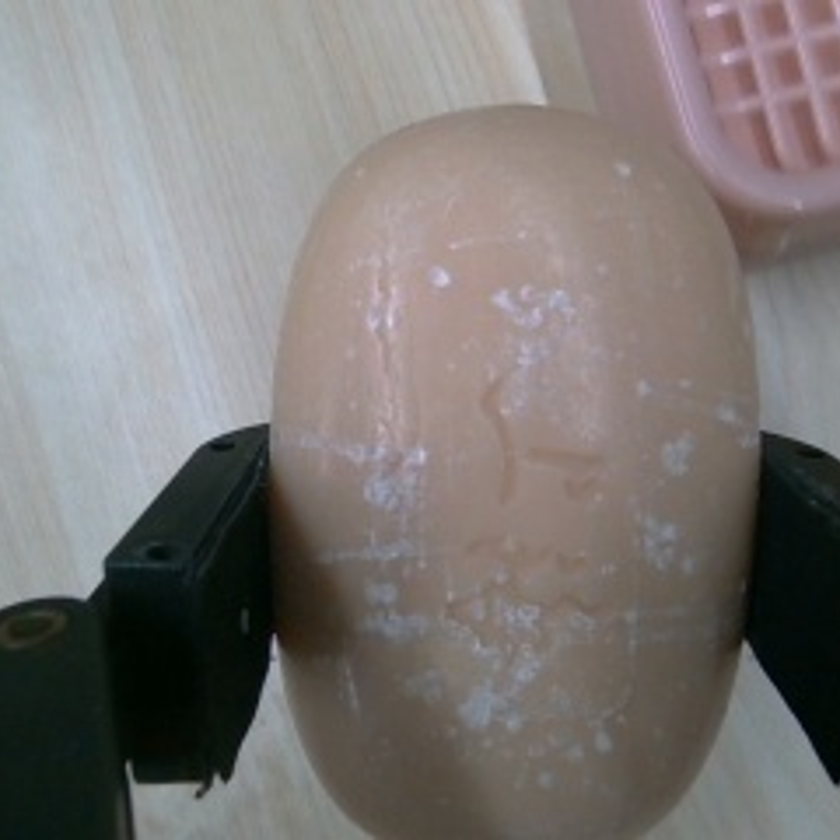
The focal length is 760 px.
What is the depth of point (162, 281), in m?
0.161
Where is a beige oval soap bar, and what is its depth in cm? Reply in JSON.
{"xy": [516, 439], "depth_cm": 6.9}
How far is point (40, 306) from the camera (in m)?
0.161
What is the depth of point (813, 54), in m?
0.119
